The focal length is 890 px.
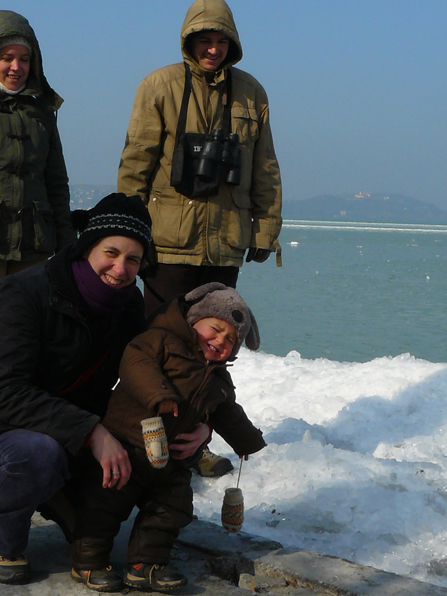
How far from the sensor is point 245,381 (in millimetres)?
7160

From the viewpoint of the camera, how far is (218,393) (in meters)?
2.96

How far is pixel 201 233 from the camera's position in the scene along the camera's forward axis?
4.35 metres

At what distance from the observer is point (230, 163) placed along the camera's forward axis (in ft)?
14.3

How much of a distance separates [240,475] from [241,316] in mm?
1402

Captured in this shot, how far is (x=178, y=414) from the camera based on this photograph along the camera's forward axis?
2.87 meters

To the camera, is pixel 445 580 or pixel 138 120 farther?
pixel 138 120

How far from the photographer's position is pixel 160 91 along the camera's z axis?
4.38 meters

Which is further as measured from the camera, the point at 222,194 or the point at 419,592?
the point at 222,194

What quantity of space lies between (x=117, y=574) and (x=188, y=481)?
37cm

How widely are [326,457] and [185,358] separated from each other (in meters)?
1.67

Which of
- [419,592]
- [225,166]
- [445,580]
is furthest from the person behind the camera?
[225,166]

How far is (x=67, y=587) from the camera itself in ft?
9.45

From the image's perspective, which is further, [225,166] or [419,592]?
[225,166]

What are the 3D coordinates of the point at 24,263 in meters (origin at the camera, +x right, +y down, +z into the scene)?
(-0.99, -0.17, 4.41)

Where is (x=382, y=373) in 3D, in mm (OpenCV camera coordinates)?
(1267, 597, 7074)

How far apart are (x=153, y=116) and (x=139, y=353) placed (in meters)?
1.81

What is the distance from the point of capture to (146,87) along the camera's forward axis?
4.39 m

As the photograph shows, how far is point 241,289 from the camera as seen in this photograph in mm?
18630

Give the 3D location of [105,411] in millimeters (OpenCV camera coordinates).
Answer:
(-435, 414, 3270)

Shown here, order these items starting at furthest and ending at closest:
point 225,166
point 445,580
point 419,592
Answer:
1. point 225,166
2. point 445,580
3. point 419,592

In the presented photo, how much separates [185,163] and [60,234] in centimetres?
84

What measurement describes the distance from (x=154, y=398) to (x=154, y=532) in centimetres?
49
